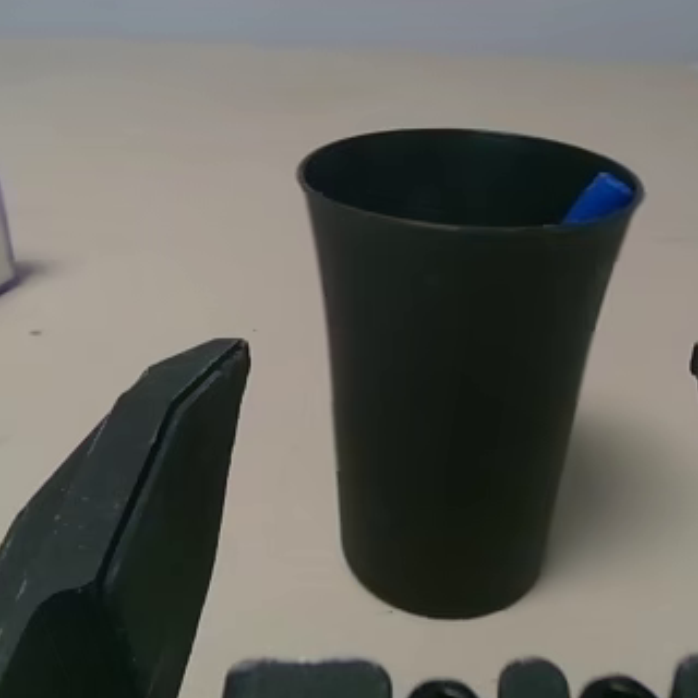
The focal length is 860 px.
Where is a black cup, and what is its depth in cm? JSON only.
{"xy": [463, 360], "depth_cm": 19.5}
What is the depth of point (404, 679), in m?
0.21
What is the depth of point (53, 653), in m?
0.07
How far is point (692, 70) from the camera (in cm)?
103.8
